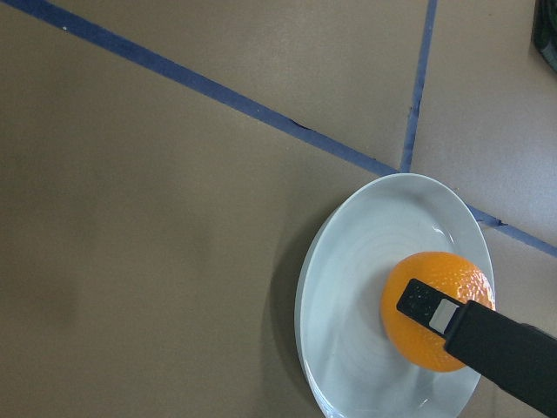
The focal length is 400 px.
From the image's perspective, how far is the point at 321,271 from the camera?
0.850 feet

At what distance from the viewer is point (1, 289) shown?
17.7 centimetres

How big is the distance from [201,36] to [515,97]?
31.6 cm

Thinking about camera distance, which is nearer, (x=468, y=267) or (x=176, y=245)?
(x=176, y=245)

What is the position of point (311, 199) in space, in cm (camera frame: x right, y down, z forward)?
(2.1, -0.8, 26.3)

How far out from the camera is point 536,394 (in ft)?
0.603

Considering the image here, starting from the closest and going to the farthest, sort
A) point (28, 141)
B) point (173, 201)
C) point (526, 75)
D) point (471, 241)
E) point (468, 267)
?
point (28, 141)
point (173, 201)
point (468, 267)
point (471, 241)
point (526, 75)

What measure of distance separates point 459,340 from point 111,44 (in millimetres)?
233

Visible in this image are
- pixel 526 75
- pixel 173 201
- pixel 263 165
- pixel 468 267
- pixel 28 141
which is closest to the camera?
pixel 28 141

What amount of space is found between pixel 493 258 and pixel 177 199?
29.0 cm

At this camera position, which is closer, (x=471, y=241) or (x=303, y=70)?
(x=303, y=70)

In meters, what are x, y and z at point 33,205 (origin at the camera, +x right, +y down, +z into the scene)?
(-0.112, -0.003, 0.184)

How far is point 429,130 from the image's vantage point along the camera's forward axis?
324 mm

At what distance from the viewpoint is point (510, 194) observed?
38.0 centimetres

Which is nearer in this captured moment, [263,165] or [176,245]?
[176,245]

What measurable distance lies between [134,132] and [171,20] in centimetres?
6.7

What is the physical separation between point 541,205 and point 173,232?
1.230ft

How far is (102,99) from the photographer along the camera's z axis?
0.201m

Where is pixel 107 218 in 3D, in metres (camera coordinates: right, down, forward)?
(-0.085, 0.003, 0.200)

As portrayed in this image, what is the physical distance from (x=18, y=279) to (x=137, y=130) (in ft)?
0.291

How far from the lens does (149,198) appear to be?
0.211 metres

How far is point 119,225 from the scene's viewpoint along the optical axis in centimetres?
20.3

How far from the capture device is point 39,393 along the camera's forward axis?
0.183m
